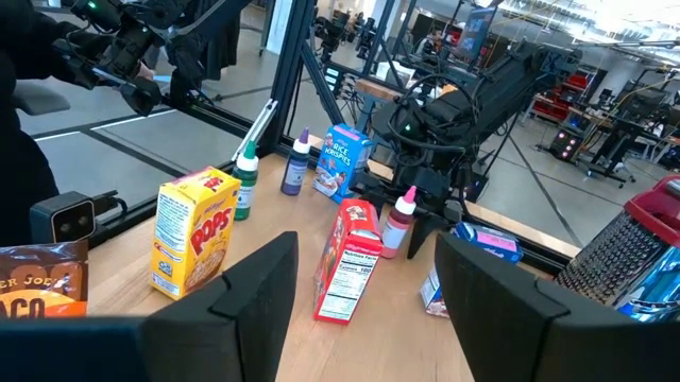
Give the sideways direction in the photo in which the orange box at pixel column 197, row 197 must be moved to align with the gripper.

Right.

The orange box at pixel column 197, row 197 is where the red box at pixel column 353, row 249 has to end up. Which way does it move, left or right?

Left.

